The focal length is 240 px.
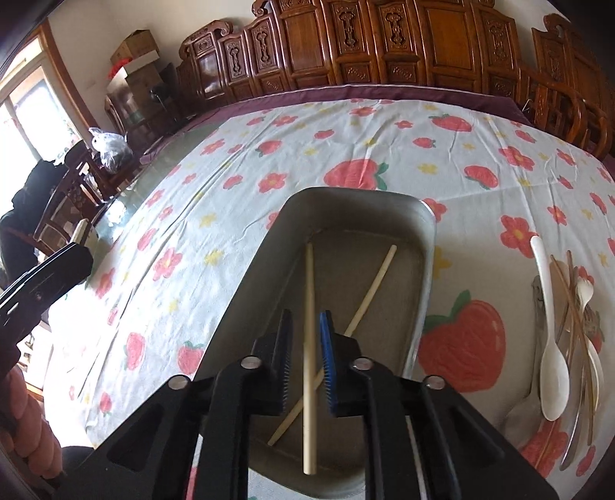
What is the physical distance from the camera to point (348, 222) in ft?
0.714

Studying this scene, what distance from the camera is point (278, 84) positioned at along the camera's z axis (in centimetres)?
104.1

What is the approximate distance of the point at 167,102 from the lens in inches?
45.57

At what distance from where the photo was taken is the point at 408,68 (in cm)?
72.3

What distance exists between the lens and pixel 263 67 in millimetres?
992

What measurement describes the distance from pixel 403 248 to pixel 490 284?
0.089 metres

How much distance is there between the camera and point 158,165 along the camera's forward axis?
576 mm

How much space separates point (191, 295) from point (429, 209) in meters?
0.247

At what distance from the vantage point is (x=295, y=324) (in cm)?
19.1

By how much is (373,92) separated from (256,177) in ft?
2.503

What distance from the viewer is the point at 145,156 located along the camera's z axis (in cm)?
111.6

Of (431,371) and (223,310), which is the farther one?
(223,310)

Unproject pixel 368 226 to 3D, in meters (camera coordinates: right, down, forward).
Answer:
(0.057, -0.030, 0.212)

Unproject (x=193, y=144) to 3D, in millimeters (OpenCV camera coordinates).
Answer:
(-319, -328, 562)

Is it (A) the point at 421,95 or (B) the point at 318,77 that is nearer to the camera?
(A) the point at 421,95

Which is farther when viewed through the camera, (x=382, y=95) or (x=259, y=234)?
(x=382, y=95)

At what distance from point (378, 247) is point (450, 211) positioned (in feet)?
0.315

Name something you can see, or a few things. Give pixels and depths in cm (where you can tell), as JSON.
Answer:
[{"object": "pale chopstick", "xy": [308, 346], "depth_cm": 17.4}, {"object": "flowered tablecloth", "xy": [238, 200], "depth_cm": 31.7}, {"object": "white spoon", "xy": [552, 346]}, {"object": "metal tray", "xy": [425, 269]}]
